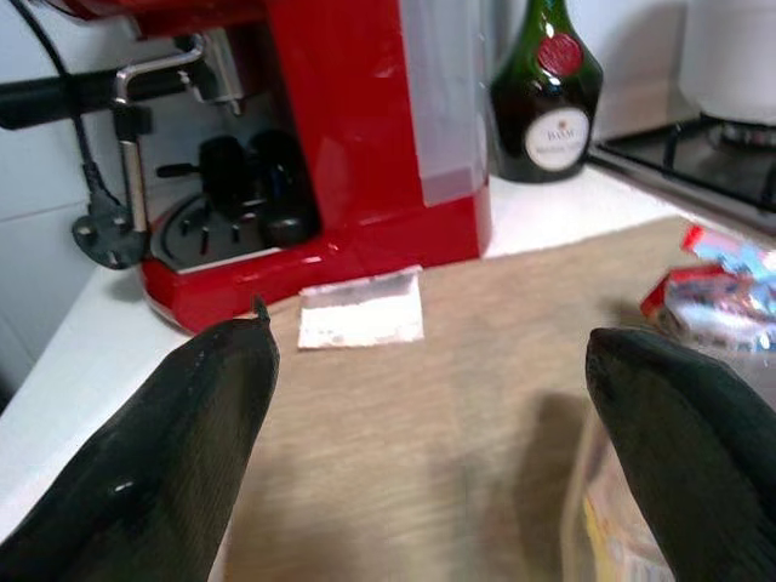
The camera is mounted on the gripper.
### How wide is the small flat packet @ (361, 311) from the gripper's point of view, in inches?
2.9 in.

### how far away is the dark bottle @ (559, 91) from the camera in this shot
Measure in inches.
16.3 in.

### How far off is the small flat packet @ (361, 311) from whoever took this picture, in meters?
0.300 m.

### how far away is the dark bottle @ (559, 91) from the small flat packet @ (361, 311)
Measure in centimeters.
27.0 cm.

